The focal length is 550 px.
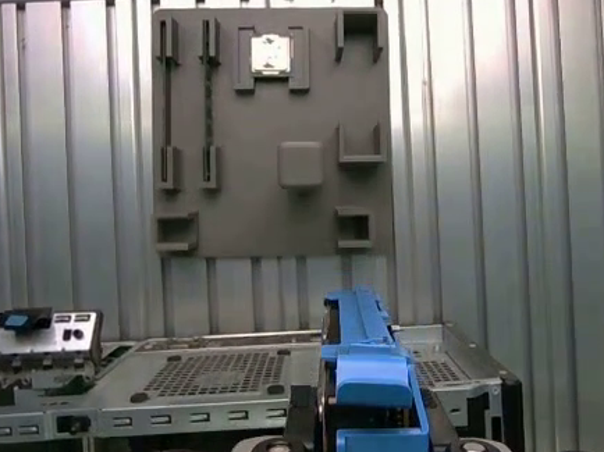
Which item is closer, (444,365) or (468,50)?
(444,365)

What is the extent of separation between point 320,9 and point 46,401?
36.8cm

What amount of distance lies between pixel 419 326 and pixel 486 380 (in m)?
0.162

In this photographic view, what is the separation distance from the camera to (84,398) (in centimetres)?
34.6

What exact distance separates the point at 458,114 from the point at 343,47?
0.119 metres

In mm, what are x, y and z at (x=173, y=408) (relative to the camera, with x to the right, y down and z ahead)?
(-73, 103, 322)

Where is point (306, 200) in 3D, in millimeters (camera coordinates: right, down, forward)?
(5, -22, 483)

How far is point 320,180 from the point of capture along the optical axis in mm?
343

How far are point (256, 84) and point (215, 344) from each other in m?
0.223

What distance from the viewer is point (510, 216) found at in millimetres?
485

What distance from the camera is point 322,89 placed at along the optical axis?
0.477 metres

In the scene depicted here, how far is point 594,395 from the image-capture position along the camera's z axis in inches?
19.25

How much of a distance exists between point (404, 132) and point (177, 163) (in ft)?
0.658

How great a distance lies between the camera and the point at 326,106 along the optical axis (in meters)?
0.477

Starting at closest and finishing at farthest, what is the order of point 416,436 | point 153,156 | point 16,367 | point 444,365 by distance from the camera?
point 416,436 → point 16,367 → point 444,365 → point 153,156

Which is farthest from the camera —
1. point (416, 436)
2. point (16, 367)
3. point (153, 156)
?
point (153, 156)

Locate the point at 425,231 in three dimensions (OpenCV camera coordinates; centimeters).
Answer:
(11.0, 0.5, 48.8)

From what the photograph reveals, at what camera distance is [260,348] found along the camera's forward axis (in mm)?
436

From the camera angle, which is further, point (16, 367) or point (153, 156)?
point (153, 156)

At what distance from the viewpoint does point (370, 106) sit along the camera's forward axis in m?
0.479

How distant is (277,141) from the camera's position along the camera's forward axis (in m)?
0.480

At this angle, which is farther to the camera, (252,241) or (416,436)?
(252,241)

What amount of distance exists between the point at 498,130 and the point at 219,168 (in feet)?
0.823
